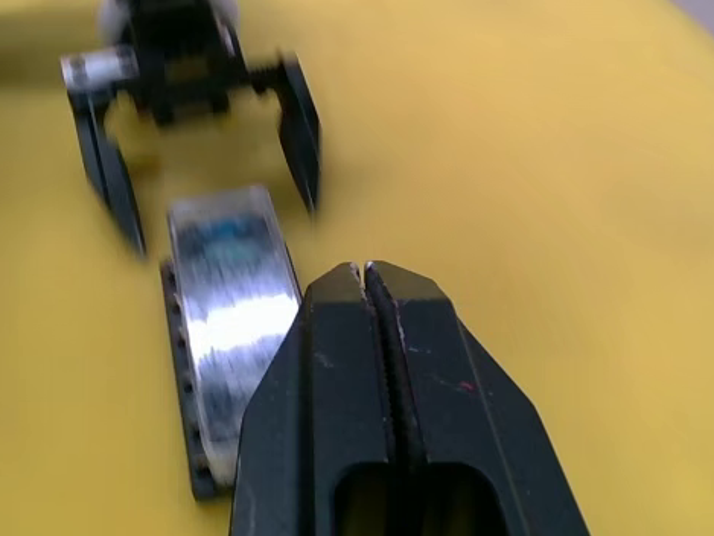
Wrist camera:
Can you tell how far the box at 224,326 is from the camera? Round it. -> 7in
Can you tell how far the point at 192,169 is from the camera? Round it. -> 11in
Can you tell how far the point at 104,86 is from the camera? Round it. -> 9in
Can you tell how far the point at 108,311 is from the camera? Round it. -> 9in
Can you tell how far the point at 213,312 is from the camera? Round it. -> 7in
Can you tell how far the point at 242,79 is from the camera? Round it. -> 10in
